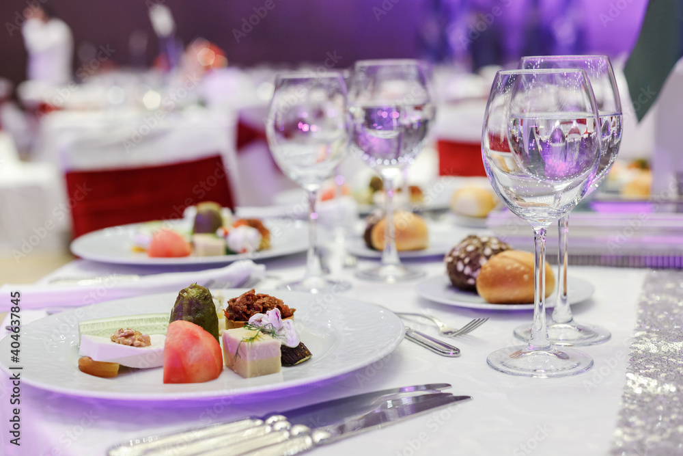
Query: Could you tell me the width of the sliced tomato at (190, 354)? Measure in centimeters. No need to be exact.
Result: Around 4cm
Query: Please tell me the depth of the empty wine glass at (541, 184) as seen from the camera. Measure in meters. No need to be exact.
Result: Around 0.77m
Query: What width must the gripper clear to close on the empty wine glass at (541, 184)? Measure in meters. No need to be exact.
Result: Around 0.07m
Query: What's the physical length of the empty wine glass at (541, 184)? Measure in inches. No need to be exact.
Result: Around 8in
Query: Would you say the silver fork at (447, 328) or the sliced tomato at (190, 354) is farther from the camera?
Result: The silver fork
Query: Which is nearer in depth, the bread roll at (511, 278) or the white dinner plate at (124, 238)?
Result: The bread roll
